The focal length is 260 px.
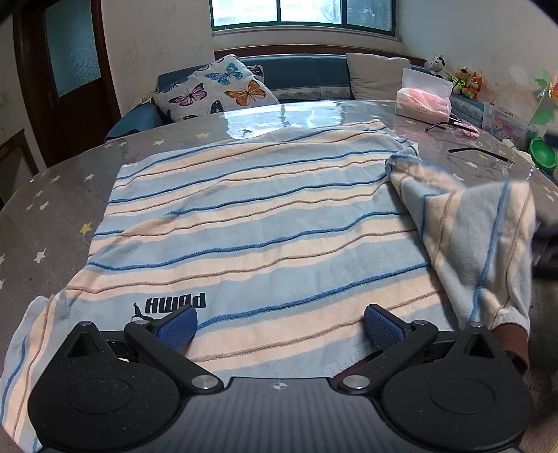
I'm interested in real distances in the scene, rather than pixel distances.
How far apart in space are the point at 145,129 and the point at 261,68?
3.036ft

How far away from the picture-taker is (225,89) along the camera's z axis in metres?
1.274

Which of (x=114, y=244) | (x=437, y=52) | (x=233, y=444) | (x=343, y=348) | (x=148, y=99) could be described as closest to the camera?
(x=233, y=444)

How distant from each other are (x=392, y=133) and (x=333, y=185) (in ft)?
0.663

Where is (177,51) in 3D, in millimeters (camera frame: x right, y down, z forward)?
(-773, -1385, 1361)

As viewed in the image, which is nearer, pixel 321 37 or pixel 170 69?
pixel 170 69

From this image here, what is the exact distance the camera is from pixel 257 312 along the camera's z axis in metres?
0.155

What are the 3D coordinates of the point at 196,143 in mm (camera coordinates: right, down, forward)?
(-140, -161, 374)

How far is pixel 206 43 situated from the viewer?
1.394m

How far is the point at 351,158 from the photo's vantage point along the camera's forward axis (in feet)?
1.002

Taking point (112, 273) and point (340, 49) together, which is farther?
point (340, 49)

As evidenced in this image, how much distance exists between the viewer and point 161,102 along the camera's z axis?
49.26 inches

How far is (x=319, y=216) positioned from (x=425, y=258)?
0.319 feet

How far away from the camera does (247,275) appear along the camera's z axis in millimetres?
179

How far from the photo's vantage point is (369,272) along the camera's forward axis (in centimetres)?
17.7

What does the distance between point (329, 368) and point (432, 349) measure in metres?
0.061

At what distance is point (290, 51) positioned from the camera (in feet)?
5.830

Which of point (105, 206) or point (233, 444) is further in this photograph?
point (105, 206)

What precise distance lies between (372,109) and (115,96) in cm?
189.7

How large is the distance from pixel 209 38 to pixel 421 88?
1.702m

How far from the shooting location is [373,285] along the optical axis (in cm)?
16.8

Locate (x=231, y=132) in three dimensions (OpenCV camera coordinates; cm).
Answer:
(-8.8, -18.6, 39.8)

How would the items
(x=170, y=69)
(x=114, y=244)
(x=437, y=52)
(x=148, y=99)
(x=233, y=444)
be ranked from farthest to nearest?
(x=437, y=52)
(x=170, y=69)
(x=148, y=99)
(x=114, y=244)
(x=233, y=444)
